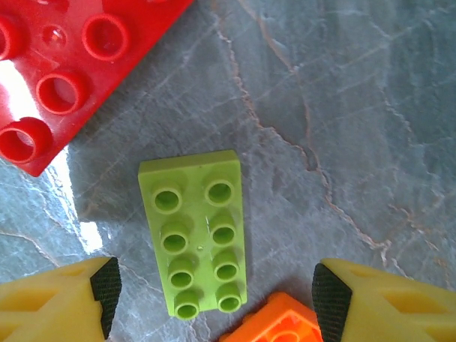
(1) The small red lego at column 58, row 43 stays put; if you carried the orange brick at column 283, row 321 there, would you move it right or left across the image?
Solution: left
(2) Thinking about the orange brick at column 283, row 321, would the small red lego at column 58, row 43 need to go farther away from the camera or closer to the camera to end up in the same spot?
Solution: farther
(3) In image coordinates, must the small red lego at column 58, row 43 move up or down to reach the orange brick at column 283, row 321?
Solution: down
